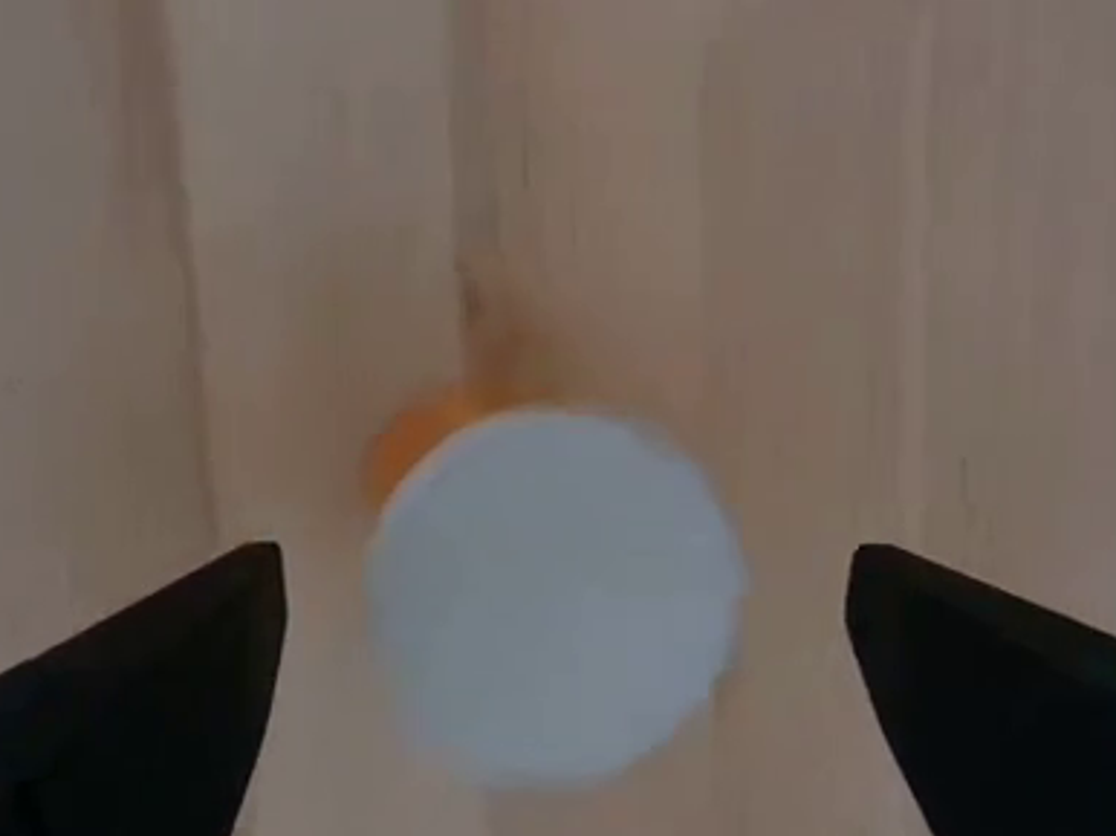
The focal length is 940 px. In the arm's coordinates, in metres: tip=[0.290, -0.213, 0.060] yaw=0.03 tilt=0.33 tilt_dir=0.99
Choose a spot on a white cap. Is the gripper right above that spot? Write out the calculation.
White cap: at (556, 660)
Spot straight below the gripper: (574, 589)
Error right in the picture ≈ -0.002 m
Error up in the picture ≈ -0.009 m
Picture right, in the arm's axes = (cos(yaw), sin(yaw)) = (cos(0.03), sin(0.03)) = (1.000, 0.030)
Picture up, in the arm's axes = (-sin(yaw), cos(yaw)) = (-0.030, 1.000)
Move = error right × picture right + error up × picture up = -0.002 × (1.000, 0.030) + (-0.009) × (-0.030, 1.000) = (-0.002, -0.009) m
New position = tip + move = (0.290, -0.213) + (-0.002, -0.009) = (0.288, -0.222) m
Length of the move = √((-0.002)² + (-0.009)²) = 0.009 m
Lined up (within 0.02 m)? 0.009 < 0.02, so yes
